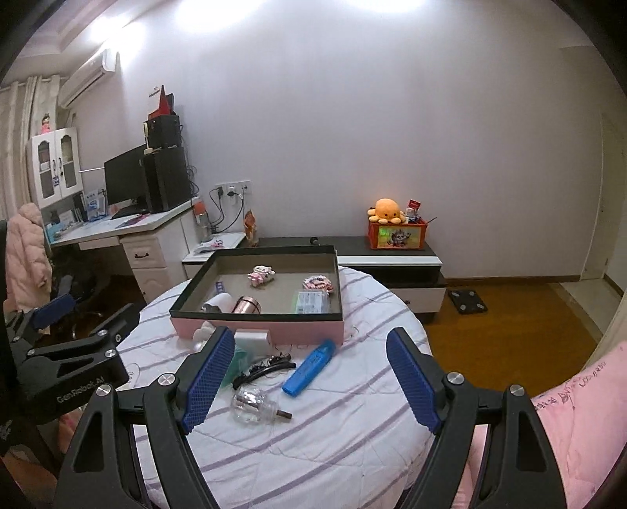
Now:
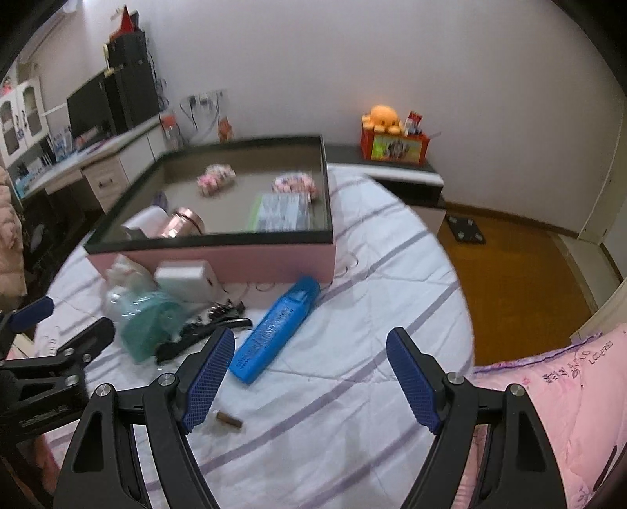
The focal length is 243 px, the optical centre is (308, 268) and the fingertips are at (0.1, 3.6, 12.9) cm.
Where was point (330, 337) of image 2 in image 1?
[342, 372]
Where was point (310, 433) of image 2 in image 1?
[330, 420]
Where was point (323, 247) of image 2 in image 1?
[337, 323]
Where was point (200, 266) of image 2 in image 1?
[264, 333]
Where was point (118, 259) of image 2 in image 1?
[205, 324]
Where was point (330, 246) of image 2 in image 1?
[341, 322]
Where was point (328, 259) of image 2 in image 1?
[340, 330]
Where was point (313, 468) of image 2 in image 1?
[332, 440]
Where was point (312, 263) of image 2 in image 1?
[330, 333]
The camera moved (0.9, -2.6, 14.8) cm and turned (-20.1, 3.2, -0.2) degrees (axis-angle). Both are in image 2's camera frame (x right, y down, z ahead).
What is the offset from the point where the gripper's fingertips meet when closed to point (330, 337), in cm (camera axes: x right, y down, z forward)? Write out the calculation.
Same point in image 1: (342, 372)
Lens distortion: too large to triangulate
Depth by eye ≈ 17.8 cm
Right of the camera ≈ 1.7 cm
Down from the camera ≈ 5.2 cm
Offset = (right, down, depth) − fingertips = (1.7, 5.2, 17.8) − (0.1, 3.6, 12.9) = (1.6, 1.6, 4.9) cm
If I closed now, would that point be between the fingertips? no
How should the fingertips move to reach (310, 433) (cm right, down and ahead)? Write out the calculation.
Same point in image 1: (330, 420)
Lens distortion: large, but it has little effect on this depth
Without the rotation = (330, 420) rotated by (20.1, -3.2, 0.2) degrees = (314, 319)
Parallax in y = 319 − 433 = -114 px
Pixels from centre = 319 − 268 = 51 px
Depth = (focal length × move down − pixels from centre × move ahead) / parallax = (243 × (-2.6) − 51 × 14.8) / (-114) = (-631.8 − 754.8) / (-114) = -1386.6 / (-114) = 12.2 cm
Right of the camera ≈ 0.1 cm
Down from the camera ≈ 10.0 cm
Offset = (right, down, depth) − fingertips = (0.1, 10.0, 12.2) − (0.1, 3.6, 12.9) = (0.0, 6.4, -0.7) cm
If I closed now, would that point be between the fingertips? no
